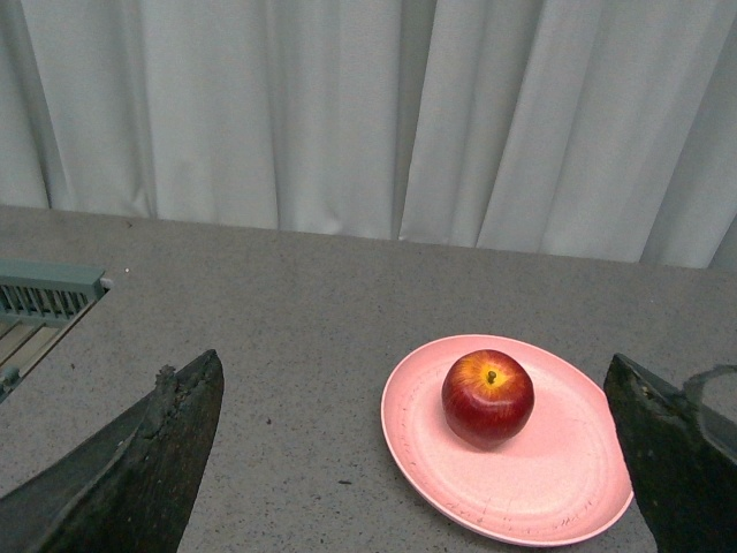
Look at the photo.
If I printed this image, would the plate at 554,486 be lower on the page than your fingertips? yes
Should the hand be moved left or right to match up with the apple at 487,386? right
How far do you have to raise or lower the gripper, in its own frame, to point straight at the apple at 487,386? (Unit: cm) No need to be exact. down 20cm
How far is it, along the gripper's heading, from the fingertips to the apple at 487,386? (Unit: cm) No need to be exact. 22cm
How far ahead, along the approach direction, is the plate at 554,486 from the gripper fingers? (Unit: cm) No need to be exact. 17cm
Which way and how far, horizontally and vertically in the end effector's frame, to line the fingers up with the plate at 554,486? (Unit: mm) right 149mm, down 278mm
